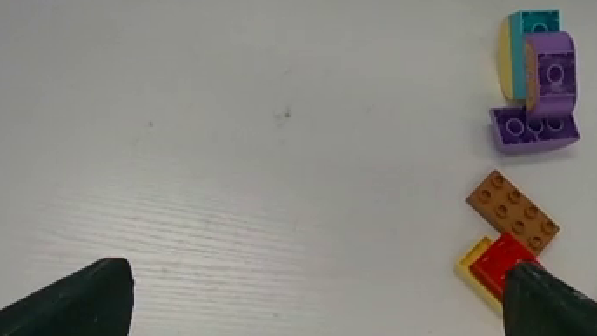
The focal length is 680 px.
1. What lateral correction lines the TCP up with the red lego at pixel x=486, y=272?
About 101 millimeters right.
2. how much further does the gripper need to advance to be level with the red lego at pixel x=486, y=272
Approximately 162 millimeters.
